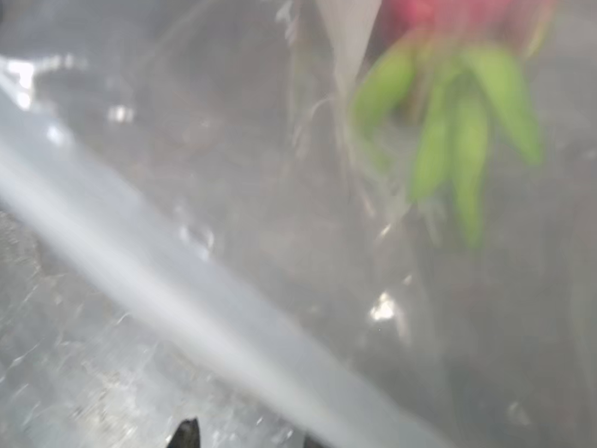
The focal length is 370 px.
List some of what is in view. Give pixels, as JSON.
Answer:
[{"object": "zip strip", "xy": [150, 261]}]

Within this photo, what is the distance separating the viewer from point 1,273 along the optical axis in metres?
0.20

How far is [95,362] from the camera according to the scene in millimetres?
188

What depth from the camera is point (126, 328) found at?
0.19m

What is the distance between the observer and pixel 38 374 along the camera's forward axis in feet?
0.61

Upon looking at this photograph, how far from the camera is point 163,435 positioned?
7.03 inches

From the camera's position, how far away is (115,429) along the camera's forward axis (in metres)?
0.18

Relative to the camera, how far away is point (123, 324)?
0.641 feet

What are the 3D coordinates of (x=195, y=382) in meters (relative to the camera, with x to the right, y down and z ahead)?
(-0.055, 0.078, 0.187)

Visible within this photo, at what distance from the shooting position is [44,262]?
0.21 metres
